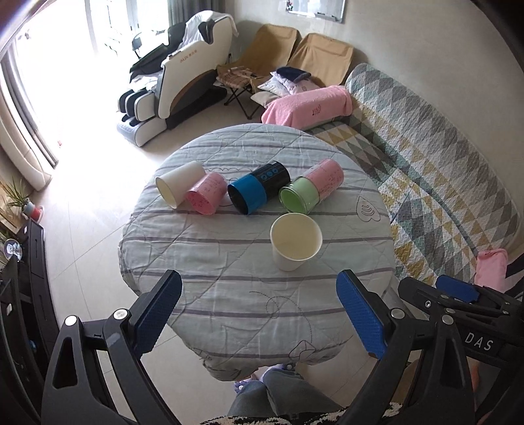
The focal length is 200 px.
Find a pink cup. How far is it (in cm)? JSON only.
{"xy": [206, 195], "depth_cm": 33.4}
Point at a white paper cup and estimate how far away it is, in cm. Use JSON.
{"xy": [295, 235], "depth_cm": 29.3}
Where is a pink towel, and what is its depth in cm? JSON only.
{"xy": [299, 111], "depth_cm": 91.2}
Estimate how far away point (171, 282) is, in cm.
10.0
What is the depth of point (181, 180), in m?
0.35
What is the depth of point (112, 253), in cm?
104.1
